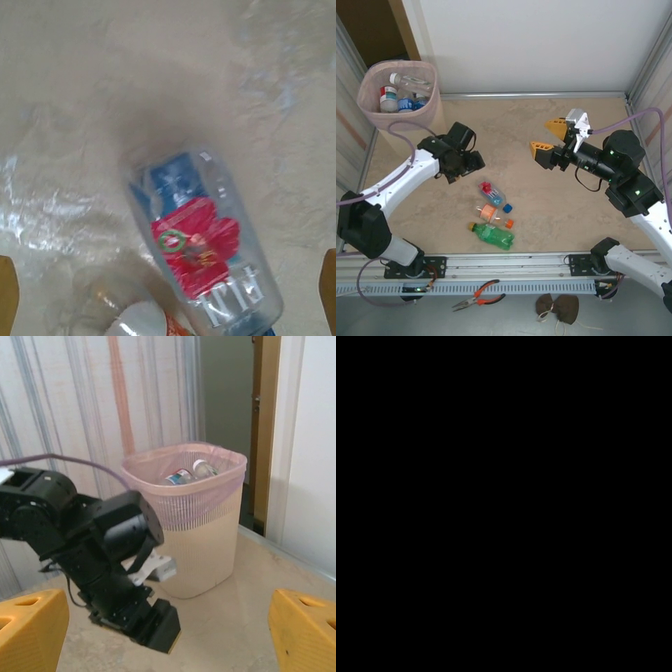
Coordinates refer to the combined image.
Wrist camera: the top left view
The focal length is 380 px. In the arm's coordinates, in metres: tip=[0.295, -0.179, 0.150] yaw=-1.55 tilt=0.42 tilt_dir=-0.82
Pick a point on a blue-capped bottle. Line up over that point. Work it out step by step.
Blue-capped bottle: at (207, 262)
Where the gripper would land: (92, 150)
Gap right in the image ≈ 0.047 m
Gap up in the image ≈ -0.046 m
Image right, in the arm's axes = (cos(yaw), sin(yaw)) = (cos(-1.55), sin(-1.55)) = (0.021, -1.000)
Image up, in the arm's axes = (-sin(yaw), cos(yaw)) = (1.000, 0.021)
Move = gap right × image right + gap up × image up = 0.047 × (0.021, -1.000) + (-0.046) × (1.000, 0.021) = (-0.045, -0.048) m
Goal = tip + move = (0.295, -0.179) + (-0.045, -0.048) = (0.250, -0.227) m
Length of the move = √((-0.045)² + (-0.048)²) = 0.066 m
Lined up to begin with (within 0.02 m)? 0.066 ≥ 0.02, so no
